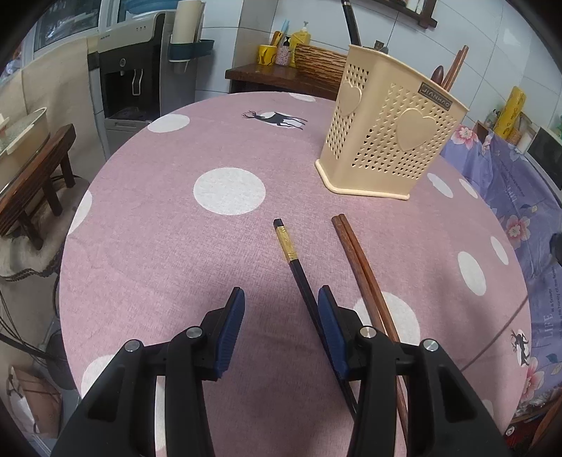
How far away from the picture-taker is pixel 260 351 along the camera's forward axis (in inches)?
4.63

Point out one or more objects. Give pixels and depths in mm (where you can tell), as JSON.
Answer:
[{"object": "cream perforated utensil holder", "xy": [387, 140], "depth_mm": 181}, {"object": "pink dotted table", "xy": [157, 229], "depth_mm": 158}, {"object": "water dispenser", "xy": [140, 80]}, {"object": "black gold-banded chopstick", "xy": [299, 268], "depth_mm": 158}]

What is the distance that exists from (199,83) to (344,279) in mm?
955

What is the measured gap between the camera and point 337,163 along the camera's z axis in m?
0.212

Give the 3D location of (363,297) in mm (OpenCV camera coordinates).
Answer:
(64, 53, 154)

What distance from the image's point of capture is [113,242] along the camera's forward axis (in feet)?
0.460

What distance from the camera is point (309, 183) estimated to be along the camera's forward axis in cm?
23.2

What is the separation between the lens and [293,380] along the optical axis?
0.108m

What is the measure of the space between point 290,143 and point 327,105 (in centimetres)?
27.5

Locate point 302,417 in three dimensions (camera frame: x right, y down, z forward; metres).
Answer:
(0.013, 0.113, 0.093)

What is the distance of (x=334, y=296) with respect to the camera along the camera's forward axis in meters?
0.152

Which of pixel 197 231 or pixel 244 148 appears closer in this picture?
pixel 197 231

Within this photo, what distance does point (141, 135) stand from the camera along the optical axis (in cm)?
24.7

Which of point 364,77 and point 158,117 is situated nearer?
point 364,77

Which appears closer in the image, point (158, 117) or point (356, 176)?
point (356, 176)

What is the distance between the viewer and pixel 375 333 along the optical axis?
7.2 centimetres

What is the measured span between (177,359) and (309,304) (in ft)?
0.326

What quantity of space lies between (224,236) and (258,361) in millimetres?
97
